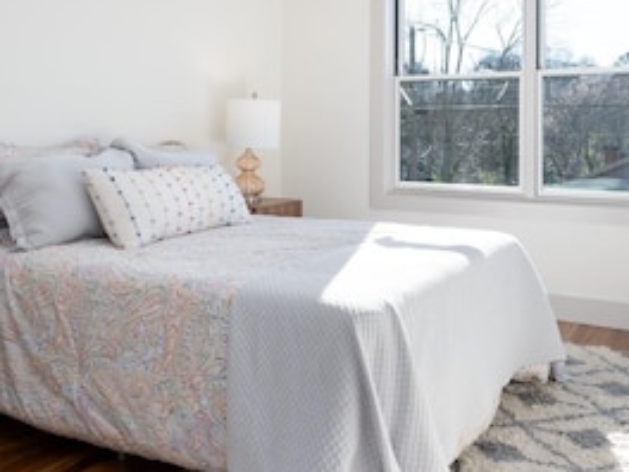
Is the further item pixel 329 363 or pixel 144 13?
pixel 144 13

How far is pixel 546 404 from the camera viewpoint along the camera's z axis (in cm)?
285

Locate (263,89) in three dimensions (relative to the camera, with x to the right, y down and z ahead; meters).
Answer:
(-0.35, -1.04, 4.82)

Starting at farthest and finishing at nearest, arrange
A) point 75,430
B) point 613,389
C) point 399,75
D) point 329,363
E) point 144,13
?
point 399,75 > point 144,13 > point 613,389 > point 75,430 > point 329,363

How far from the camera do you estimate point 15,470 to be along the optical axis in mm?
2480

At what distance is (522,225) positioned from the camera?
4166mm

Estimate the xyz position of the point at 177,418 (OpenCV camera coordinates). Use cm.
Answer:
(-39, 51, 217)

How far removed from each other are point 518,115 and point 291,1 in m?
1.84

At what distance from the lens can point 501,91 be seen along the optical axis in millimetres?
4233

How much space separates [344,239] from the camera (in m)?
2.82

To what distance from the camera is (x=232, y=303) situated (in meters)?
2.04

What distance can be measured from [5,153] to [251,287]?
63.9 inches

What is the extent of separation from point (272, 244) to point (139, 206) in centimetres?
55

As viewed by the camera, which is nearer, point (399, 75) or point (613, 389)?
point (613, 389)

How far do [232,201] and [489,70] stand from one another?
1975 millimetres

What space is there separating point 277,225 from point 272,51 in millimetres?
2054

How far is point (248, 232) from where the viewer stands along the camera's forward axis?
3054 millimetres

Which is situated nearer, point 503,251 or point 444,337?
point 444,337

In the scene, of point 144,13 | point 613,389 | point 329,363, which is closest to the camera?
point 329,363

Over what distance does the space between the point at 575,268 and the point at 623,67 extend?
1176mm

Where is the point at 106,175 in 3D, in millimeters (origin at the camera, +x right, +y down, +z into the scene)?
(-825, -259, 2856)

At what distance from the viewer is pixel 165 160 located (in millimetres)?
3390

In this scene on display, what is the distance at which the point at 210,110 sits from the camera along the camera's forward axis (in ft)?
14.4
